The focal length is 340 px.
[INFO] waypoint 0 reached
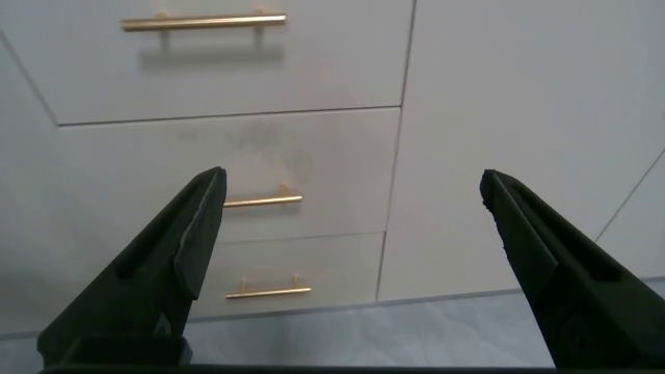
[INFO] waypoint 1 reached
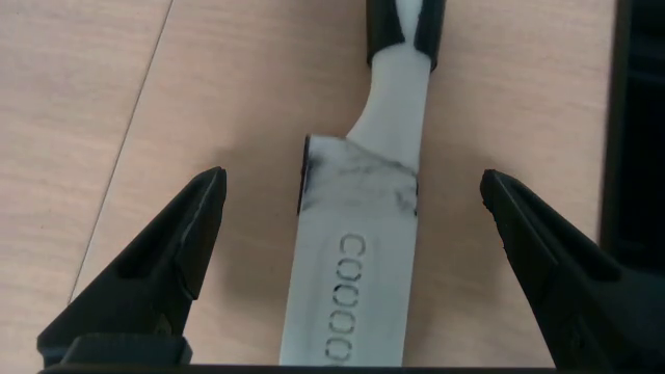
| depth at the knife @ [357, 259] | 11.4 cm |
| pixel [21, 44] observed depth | 14.0 cm |
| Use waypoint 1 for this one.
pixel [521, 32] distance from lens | 14.4 cm |
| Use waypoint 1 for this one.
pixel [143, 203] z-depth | 13.5 cm |
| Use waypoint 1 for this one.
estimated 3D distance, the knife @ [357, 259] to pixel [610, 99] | 12.4 cm |
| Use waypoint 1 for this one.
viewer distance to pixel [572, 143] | 13.7 cm |
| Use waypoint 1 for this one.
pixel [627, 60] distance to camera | 13.7 cm |
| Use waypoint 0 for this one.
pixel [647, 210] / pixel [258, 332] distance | 80.0 cm |
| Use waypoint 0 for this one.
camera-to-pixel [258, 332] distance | 74.0 cm |
